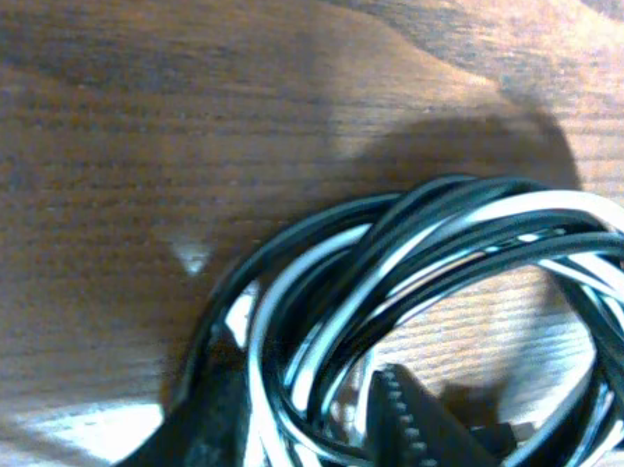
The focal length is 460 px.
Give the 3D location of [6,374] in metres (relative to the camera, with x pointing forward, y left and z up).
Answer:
(0.079, 0.054, -0.025)

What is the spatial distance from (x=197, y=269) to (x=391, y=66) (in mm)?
53

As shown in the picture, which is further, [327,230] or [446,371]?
[446,371]

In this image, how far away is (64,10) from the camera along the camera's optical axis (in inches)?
2.48

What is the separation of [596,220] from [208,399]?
88mm

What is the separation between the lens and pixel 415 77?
0.285ft

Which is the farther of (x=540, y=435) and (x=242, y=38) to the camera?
(x=540, y=435)

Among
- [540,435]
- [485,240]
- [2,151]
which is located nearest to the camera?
[2,151]

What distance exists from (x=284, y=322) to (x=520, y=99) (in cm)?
7.0

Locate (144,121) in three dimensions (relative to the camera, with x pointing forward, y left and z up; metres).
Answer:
(0.072, 0.027, 0.018)

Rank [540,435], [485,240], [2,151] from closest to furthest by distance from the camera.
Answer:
[2,151], [485,240], [540,435]

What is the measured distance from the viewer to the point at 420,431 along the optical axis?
68 mm

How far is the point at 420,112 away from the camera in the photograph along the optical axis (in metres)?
0.090

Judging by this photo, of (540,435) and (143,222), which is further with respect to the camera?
(540,435)

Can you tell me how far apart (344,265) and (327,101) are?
31 mm

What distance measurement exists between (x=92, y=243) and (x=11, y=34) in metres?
0.033

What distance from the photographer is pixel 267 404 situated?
0.291 feet

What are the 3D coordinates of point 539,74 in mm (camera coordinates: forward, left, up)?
(98, -49, 35)

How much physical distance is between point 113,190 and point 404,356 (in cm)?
7.9

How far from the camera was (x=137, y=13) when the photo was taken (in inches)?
2.61

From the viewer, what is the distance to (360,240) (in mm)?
86

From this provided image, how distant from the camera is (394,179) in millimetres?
94

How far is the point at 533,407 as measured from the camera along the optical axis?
147mm
